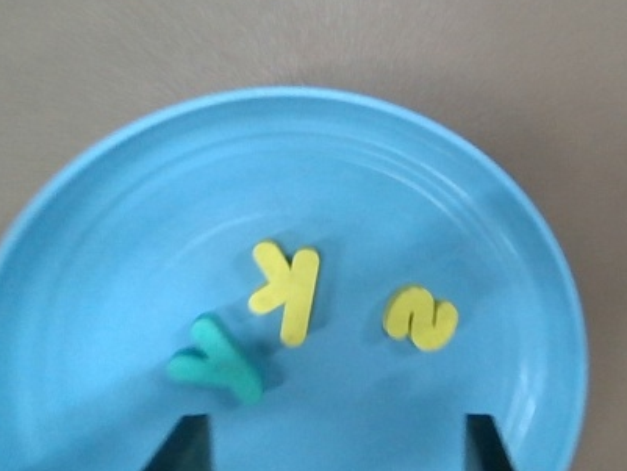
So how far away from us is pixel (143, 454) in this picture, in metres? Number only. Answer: 0.217
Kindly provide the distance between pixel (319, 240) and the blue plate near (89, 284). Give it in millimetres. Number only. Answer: 76
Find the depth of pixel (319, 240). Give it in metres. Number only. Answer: 0.208
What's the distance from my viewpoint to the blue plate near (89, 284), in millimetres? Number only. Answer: 204
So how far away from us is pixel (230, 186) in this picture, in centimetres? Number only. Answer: 20.2
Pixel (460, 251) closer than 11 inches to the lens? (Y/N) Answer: Y
